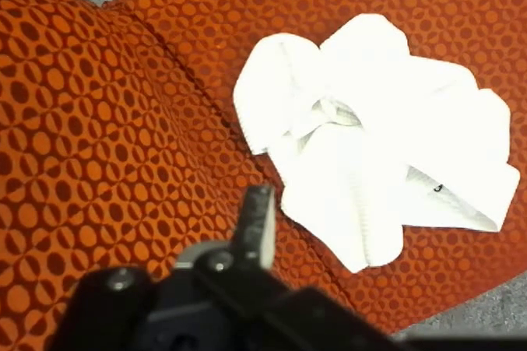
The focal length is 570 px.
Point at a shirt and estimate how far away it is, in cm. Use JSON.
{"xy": [374, 146], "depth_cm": 55.2}
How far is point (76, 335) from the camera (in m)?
0.09
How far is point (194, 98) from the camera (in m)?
0.59
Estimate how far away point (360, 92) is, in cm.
54.5
